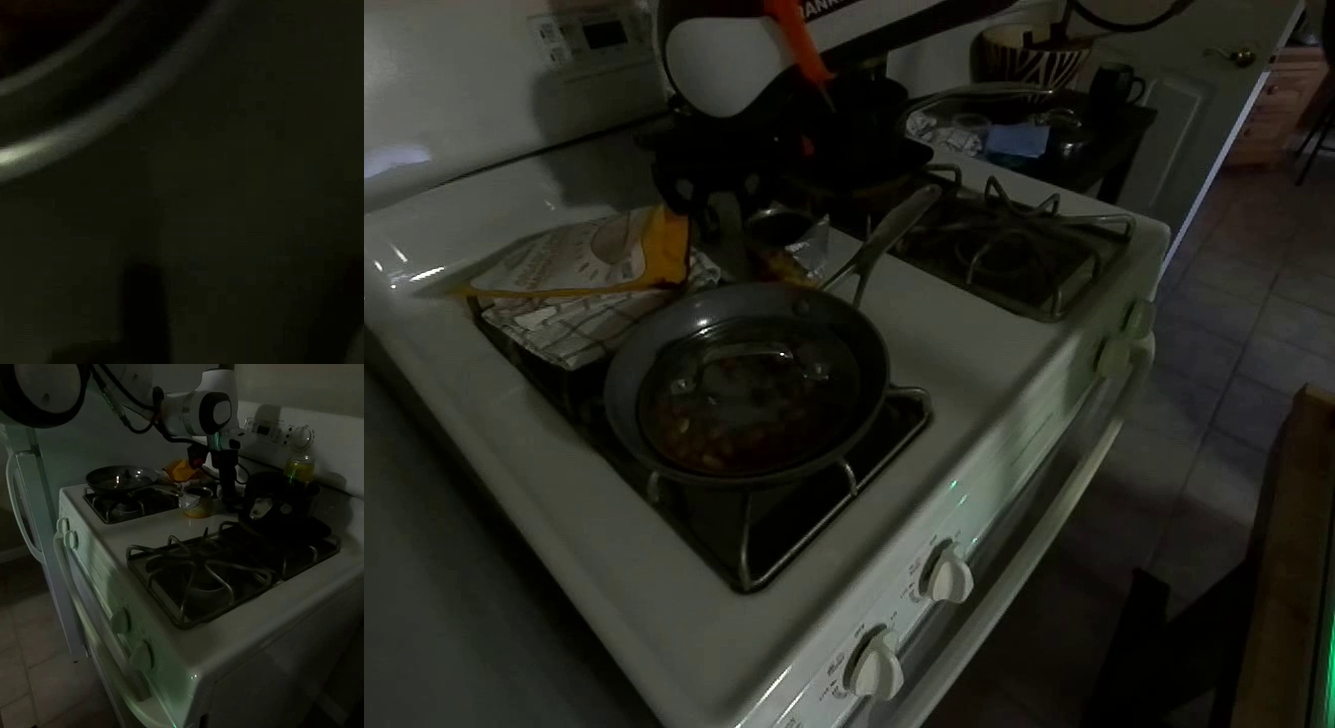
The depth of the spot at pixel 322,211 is 16.8 cm.
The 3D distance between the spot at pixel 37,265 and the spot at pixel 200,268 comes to 3.1 cm.
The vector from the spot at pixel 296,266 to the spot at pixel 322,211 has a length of 1.2 cm.
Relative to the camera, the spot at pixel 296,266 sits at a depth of 17.2 cm.
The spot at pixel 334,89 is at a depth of 15.7 cm.
